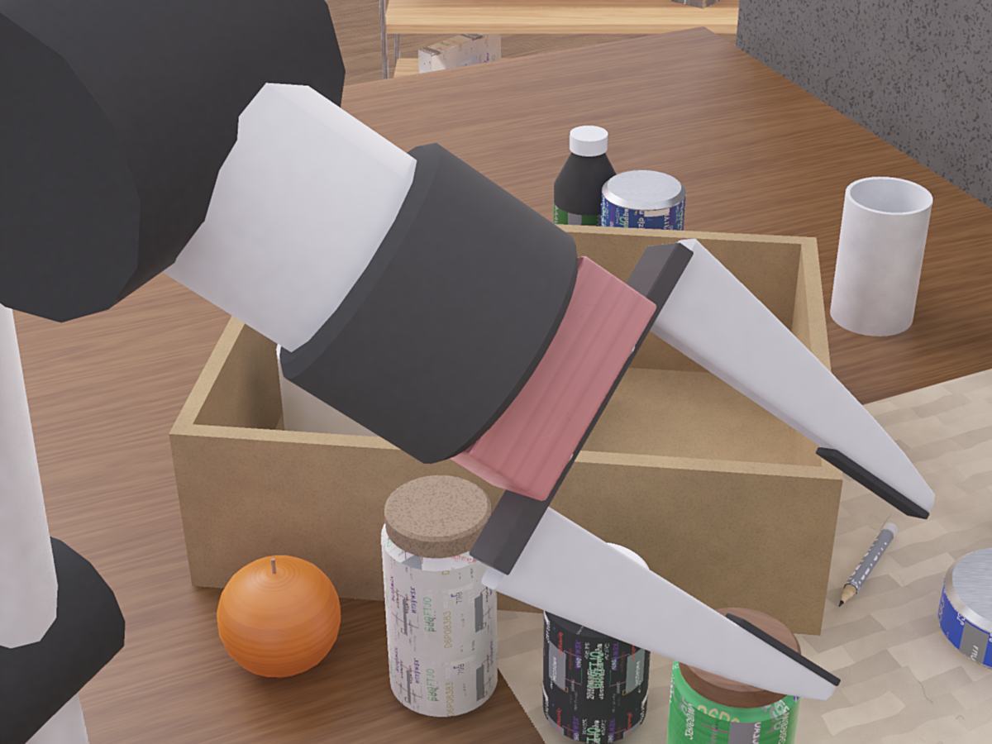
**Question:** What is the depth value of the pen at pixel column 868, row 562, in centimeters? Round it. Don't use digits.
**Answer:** Ninety-eight centimetres.

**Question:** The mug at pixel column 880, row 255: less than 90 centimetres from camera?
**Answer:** No.

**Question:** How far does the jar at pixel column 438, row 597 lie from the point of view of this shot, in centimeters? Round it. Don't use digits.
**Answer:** Eighty-two centimetres.

